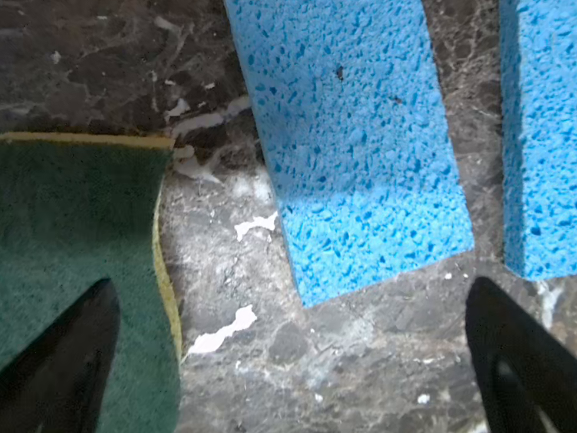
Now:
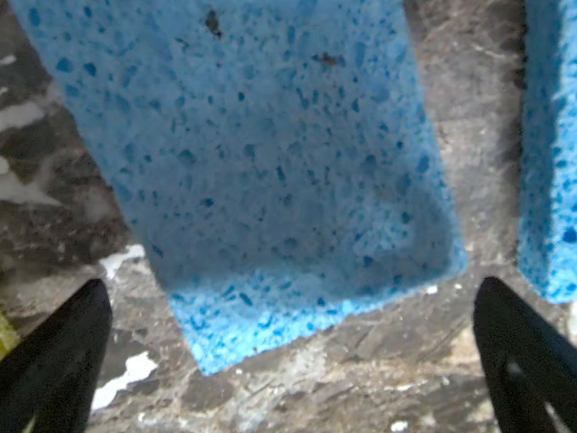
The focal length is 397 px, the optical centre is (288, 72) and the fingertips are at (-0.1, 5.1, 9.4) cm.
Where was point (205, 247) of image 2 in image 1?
[317, 210]
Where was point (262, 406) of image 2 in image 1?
[325, 366]
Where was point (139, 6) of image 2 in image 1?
[303, 60]
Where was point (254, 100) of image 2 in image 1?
[356, 118]
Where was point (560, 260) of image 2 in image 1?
[531, 248]
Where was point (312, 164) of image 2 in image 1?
[384, 161]
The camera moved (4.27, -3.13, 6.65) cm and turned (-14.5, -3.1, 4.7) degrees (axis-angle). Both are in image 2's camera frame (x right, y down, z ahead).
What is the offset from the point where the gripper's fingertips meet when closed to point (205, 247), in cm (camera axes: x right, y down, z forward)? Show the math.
In image 1: (317, 210)
Lens distortion: small
Without the rotation = (317, 210) rotated by (14.5, 3.1, -4.7) degrees = (343, 101)
Parallax in y = 101 - 247 = -146 px
Pixels from centre = 101 - 72 = 29 px
Depth = (focal length * move down - pixels from centre * move ahead) / parallax = (397 * (-3.13) - 29 * 6.65) / (-146) = (-1242.61 - 192.85) / (-146) = -1435.46 / (-146) = 9.8 cm
Right of the camera ~ -2.0 cm
Down from the camera ~ 4.0 cm
Offset = (right, down, depth) - fingertips = (-2.0, 4.0, 9.8) - (-0.1, 5.1, 9.4) = (-1.9, -1.1, 0.4) cm
Between the fingers? maybe
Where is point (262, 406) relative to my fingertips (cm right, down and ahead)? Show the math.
In image 1: (325, 366)
Lens distortion: small
Without the rotation = (325, 366) rotated by (14.5, 3.1, -4.7) degrees = (358, 230)
Parallax in y = 230 - 406 = -176 px
Pixels from centre = 230 - 72 = 158 px
Depth = (focal length * move down - pixels from centre * move ahead) / parallax = (397 * (-3.13) - 158 * 6.65) / (-176) = (-1242.61 - 1050.7) / (-176) = -2293.31 / (-176) = 13.0 cm
Right of the camera ~ -0.8 cm
Down from the camera ~ 10.2 cm
Offset = (right, down, depth) - fingertips = (-0.8, 10.2, 13.0) - (-0.1, 5.1, 9.4) = (-0.7, 5.1, 3.6) cm
Between the fingers? no
